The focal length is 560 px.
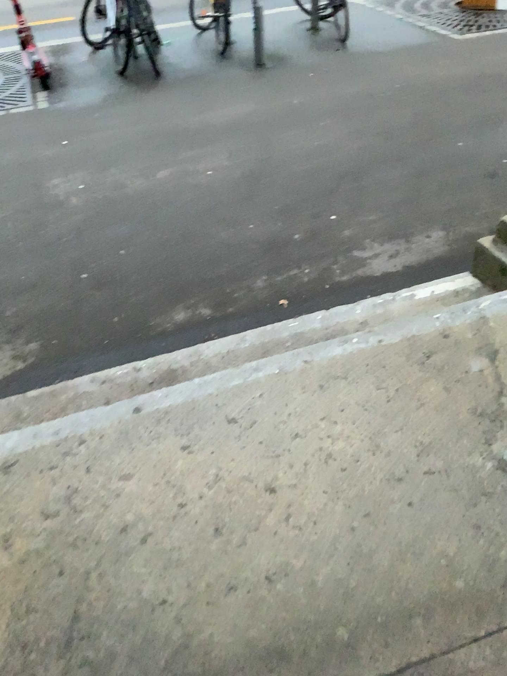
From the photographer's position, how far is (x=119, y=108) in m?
4.63

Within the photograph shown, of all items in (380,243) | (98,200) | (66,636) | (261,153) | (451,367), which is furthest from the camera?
(261,153)

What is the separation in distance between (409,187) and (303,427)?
203 cm

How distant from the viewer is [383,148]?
142 inches

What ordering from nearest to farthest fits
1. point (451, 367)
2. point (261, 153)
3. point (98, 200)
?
point (451, 367), point (98, 200), point (261, 153)

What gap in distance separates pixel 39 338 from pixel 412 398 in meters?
1.52

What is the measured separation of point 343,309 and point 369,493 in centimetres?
100

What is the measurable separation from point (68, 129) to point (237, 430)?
352cm

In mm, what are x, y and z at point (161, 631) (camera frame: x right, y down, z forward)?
(-196, 645, 1198)

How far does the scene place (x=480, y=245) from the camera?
226 cm

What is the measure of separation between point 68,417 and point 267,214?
1.70 meters

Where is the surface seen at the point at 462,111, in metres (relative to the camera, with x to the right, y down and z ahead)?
(1.51, -1.59, 4.03)

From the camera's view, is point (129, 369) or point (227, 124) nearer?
point (129, 369)

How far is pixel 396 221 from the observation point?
2867 millimetres

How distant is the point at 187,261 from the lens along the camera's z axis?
8.87ft

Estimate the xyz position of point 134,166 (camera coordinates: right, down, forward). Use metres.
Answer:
(-0.77, -1.07, 3.65)

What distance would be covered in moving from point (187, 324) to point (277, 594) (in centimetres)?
126

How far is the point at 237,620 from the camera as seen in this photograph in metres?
1.21

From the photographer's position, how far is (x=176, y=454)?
1562mm

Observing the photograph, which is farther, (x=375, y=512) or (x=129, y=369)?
(x=129, y=369)

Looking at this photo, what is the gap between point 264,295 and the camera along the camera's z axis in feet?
8.00

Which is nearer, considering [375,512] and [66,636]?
[66,636]

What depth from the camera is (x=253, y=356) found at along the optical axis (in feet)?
6.76
